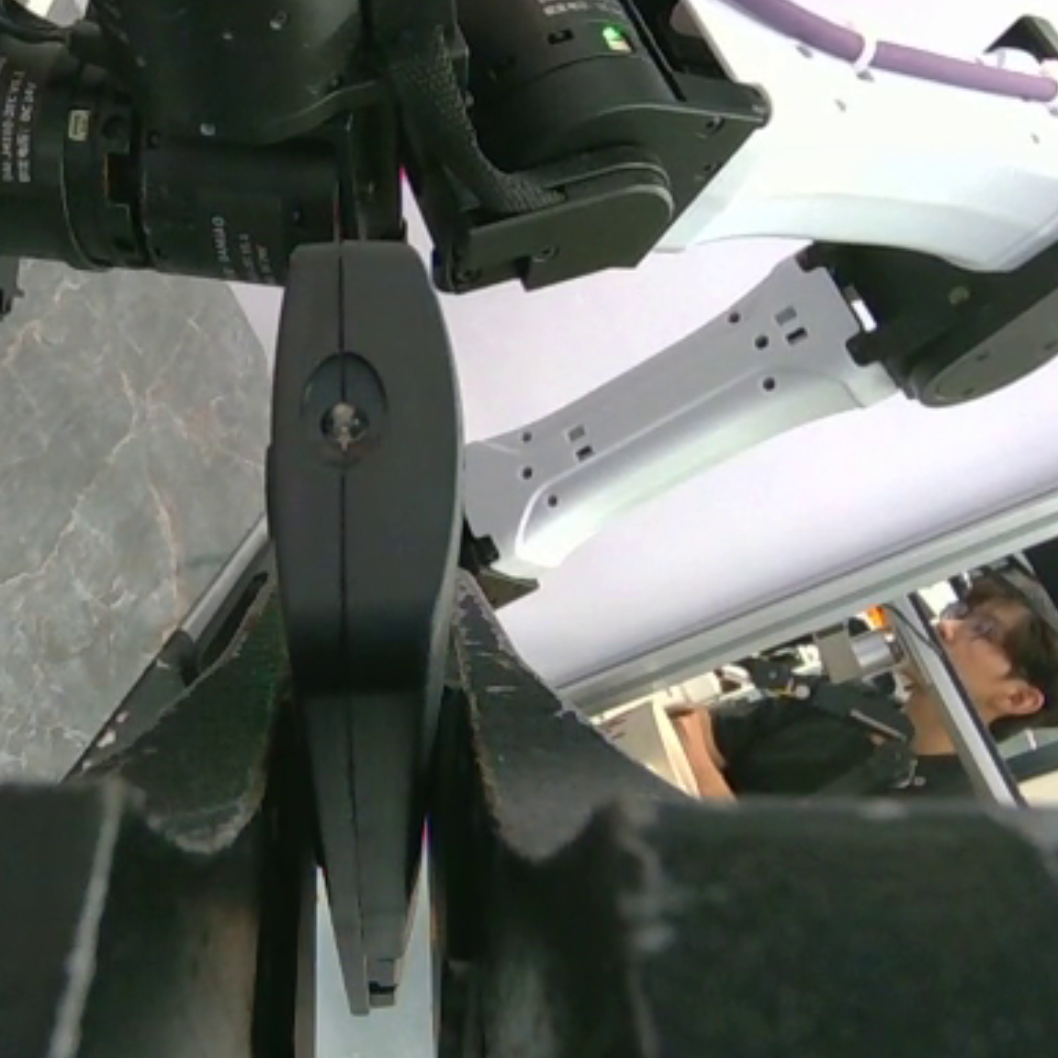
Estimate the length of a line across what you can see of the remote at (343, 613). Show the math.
Real size ≈ 1.2 cm
Opposite edges: (283, 612), (446, 616)
Size in pixels = sqrt((446 - 283)^2 + (616 - 612)^2) = 163 px
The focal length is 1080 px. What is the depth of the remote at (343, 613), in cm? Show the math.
Depth = focal length * real size / size in pixels = 1080 * 1.2 / 163 = 8.0 cm
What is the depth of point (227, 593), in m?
0.579
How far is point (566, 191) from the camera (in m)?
0.248
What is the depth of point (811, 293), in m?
0.444
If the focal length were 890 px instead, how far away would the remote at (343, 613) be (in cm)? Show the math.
Depth = focal length * real size / size in pixels = 890 * 1.2 / 163 = 6.6 cm
